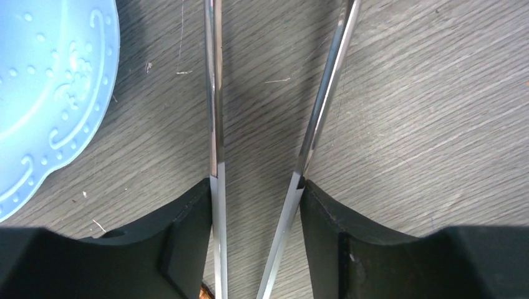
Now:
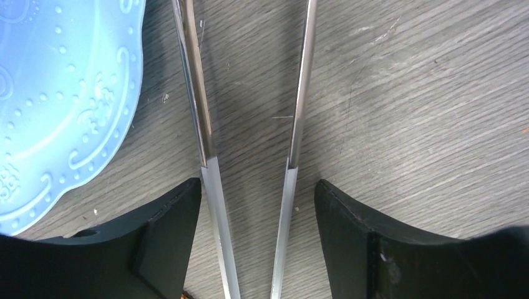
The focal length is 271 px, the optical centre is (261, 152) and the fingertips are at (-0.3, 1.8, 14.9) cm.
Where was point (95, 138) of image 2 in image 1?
[75, 114]
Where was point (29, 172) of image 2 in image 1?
[8, 156]
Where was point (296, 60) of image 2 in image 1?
[287, 17]
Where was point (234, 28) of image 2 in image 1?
out of view
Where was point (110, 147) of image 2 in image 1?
[92, 121]
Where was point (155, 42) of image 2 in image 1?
[131, 5]
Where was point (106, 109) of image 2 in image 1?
[84, 81]
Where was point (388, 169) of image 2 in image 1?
[388, 130]
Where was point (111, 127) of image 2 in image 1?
[92, 100]
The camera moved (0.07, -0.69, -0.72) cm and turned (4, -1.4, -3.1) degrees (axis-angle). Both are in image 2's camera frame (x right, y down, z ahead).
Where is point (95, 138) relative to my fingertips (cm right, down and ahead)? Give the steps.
In image 1: (75, 114)
Lens distortion: small
With the camera's turn undone = (75, 114) rotated by (-4, 1.4, 3.1) degrees = (88, 124)
Shift in y = 124 - 138 = -14 px
Pixels from centre = 124 - 152 = -28 px
Depth = (focal length · move down - pixels from centre · move ahead) / shift = (271 · (-0.69) - (-28) · (-0.72)) / (-14) = (-186.99 - 20.16) / (-14) = -207.15 / (-14) = 14.8 cm
Right of the camera = (x - centre x) · depth / focal length = (95 - 261) · 14.8 / 271 = -9.1 cm
Down from the camera = (y - centre y) · depth / focal length = (138 - 152) · 14.8 / 271 = -0.8 cm
Offset = (right, down, depth) - fingertips = (-9.1, -0.8, 14.8) - (-0.3, 1.8, 14.9) = (-8.8, -2.6, -0.1) cm
Between the fingers? no
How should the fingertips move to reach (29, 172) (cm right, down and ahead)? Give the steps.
In image 1: (8, 156)
Lens distortion: small
With the camera's turn undone = (8, 156) rotated by (-4, 1.4, 3.1) degrees = (19, 161)
Shift in y = 161 - 172 = -11 px
Pixels from centre = 161 - 152 = 9 px
Depth = (focal length · move down - pixels from centre · move ahead) / shift = (271 · (-0.69) - 9 · (-0.72)) / (-11) = (-186.99 - (-6.48)) / (-11) = -180.51 / (-11) = 16.4 cm
Right of the camera ≈ -14.2 cm
Down from the camera ≈ 1.2 cm
Offset = (right, down, depth) - fingertips = (-14.2, 1.2, 16.4) - (-0.3, 1.8, 14.9) = (-13.9, -0.6, 1.5) cm
Between the fingers? no
